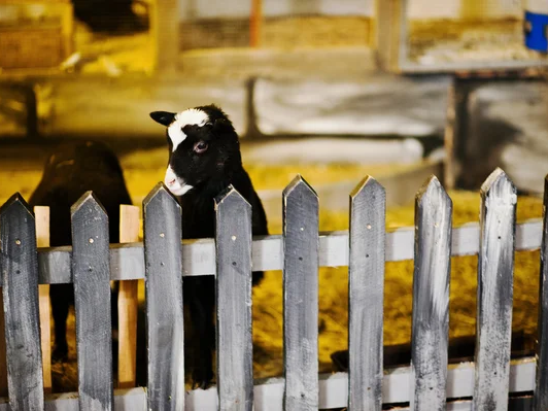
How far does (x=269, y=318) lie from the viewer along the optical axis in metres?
5.51

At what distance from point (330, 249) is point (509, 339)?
3.05ft

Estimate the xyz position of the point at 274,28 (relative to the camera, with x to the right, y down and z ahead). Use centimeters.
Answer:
(0, -165, 754)

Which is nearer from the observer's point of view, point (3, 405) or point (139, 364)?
point (3, 405)

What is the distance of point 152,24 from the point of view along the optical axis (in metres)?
7.30

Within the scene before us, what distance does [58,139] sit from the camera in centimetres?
751

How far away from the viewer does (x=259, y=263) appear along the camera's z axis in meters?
3.34

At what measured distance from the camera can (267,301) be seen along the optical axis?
19.1 feet

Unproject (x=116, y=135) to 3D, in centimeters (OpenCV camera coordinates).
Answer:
(-149, -66, 764)

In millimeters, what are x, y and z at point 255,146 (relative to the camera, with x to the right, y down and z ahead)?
(-176, -574, 7898)

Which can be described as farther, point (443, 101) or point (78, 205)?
point (443, 101)

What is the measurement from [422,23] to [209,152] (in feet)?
13.2

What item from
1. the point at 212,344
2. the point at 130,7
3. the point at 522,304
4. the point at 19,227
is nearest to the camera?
the point at 19,227

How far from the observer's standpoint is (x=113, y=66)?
291 inches

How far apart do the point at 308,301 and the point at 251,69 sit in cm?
459

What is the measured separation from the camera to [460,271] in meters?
6.25

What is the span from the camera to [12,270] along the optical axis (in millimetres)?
3118

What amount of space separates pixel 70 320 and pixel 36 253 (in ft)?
7.74

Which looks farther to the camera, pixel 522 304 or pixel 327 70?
pixel 327 70

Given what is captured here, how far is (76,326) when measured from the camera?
3.25 meters

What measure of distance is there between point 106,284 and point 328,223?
438cm

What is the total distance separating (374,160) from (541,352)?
15.0ft

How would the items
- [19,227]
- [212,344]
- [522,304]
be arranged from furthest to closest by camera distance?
[522,304], [212,344], [19,227]
